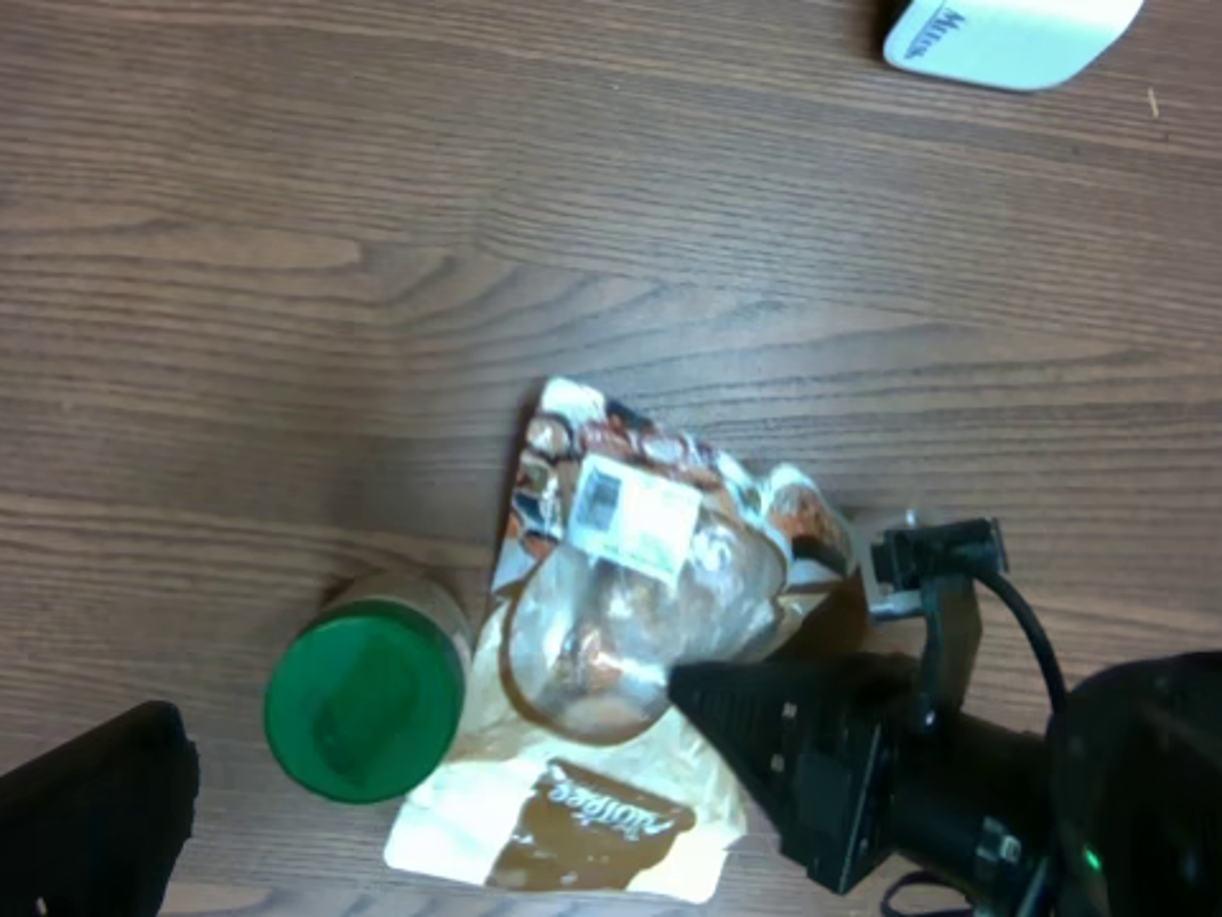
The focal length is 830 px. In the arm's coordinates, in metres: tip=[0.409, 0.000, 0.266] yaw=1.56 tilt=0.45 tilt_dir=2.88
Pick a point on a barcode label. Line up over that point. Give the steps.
Barcode label: pixel (635, 513)
Going straight down, the gripper lands at: (527, 525)
Error right in the image ≈ 0.046 m
Error up in the image ≈ 0.006 m
Image right, in the arm's axes = (cos(yaw), sin(yaw)) = (cos(1.56), sin(1.56)) = (0.011, 1.000)
Image up, in the arm's axes = (-sin(yaw), cos(yaw)) = (-1.000, 0.011)
Move = error right · image right + error up · image up = 0.046 · (0.011, 1.000) + 0.006 · (-1.000, 0.011) = (-0.005, 0.046) m
New position = tip + move = (0.409, 0.000) + (-0.005, 0.046) = (0.404, 0.046) m
Length of the move = √((-0.005)² + 0.046²) = 0.046 m
Lined up to begin with (within 0.02 m)? 0.046 ≥ 0.02, so no
